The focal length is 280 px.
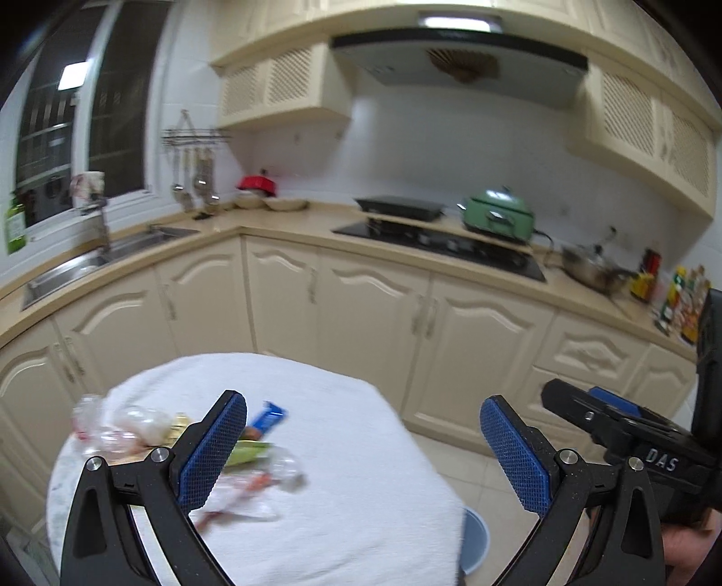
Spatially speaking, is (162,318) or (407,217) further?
(407,217)

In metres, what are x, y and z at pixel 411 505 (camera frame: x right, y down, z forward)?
(0.052, 0.210, 0.254)

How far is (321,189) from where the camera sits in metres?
1.614

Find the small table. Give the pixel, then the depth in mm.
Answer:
(361, 473), 292 mm

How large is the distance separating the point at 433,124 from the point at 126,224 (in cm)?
161.4

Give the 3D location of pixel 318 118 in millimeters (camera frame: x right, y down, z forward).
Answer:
(-252, -1085, 1375)

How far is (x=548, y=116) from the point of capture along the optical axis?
0.949 metres

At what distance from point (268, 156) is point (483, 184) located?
1.345 metres

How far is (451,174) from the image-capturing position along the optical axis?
1296 millimetres

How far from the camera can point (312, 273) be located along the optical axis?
116.6 cm

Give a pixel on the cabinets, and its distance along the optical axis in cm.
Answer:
(375, 325), 115.3 cm

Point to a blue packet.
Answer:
(267, 417)

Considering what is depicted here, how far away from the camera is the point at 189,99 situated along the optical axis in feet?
3.578

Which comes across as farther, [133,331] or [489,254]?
[489,254]

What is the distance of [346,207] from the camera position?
5.078ft

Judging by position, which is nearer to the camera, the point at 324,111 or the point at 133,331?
the point at 133,331

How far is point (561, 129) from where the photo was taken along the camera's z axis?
948mm

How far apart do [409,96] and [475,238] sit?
2.944ft

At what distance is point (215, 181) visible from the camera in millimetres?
1461

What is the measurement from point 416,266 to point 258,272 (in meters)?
0.723
